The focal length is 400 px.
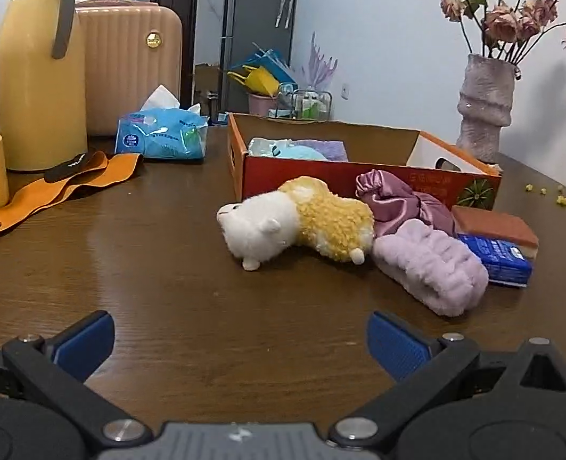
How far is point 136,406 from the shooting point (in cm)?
19.0

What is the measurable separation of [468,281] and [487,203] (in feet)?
0.744

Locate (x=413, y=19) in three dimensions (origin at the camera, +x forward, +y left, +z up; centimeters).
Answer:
(141.5, -55.8, 85.3)

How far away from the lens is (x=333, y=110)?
2275 millimetres

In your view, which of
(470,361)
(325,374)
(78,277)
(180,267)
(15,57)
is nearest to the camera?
(470,361)

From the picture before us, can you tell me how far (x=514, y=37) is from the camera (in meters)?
0.599

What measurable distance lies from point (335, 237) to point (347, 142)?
13.18 inches

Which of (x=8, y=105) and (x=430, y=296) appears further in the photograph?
(x=8, y=105)

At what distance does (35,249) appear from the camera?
31.0 cm

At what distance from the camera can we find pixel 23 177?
45.3 cm

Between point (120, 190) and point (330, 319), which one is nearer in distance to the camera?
point (330, 319)

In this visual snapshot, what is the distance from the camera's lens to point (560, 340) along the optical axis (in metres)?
0.274

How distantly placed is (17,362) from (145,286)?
22.5cm

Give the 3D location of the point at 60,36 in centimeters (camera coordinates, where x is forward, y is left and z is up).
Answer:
(39.9, 27.4, 24.3)

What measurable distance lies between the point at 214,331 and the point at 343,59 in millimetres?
2165

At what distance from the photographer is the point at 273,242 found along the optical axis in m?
0.326

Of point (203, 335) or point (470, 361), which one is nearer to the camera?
point (470, 361)

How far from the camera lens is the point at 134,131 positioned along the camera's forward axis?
21.00 inches

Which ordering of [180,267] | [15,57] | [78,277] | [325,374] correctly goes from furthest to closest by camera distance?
[15,57], [180,267], [78,277], [325,374]

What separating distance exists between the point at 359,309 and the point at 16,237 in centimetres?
31.8

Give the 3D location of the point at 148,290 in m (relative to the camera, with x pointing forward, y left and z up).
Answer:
(0.286, 0.101, -0.046)

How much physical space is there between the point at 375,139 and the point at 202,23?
4523 mm

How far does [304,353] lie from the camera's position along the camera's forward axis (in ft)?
0.817
